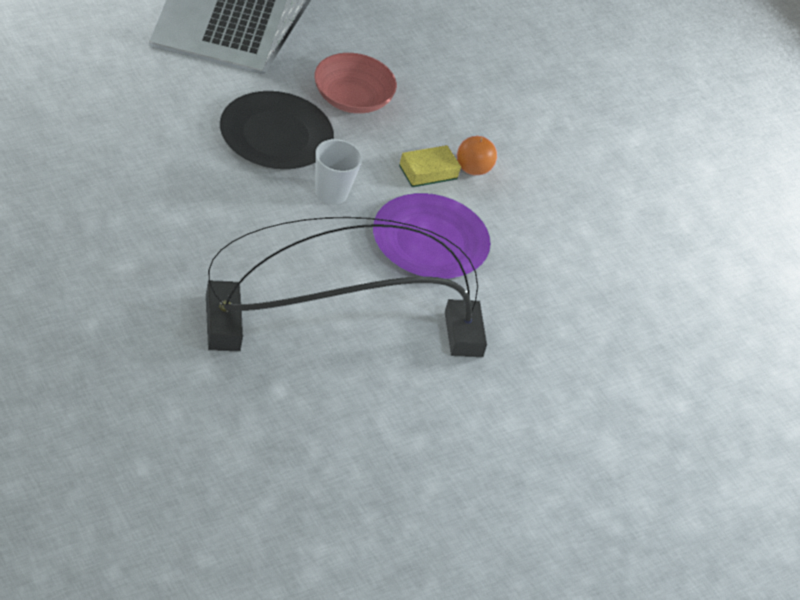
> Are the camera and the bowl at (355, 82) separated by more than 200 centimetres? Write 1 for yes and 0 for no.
1
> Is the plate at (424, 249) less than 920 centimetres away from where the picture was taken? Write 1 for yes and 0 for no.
1
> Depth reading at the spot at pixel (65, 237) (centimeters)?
381
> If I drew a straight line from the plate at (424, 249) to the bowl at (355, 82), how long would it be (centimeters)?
46
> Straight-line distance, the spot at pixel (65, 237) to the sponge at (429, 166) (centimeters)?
71
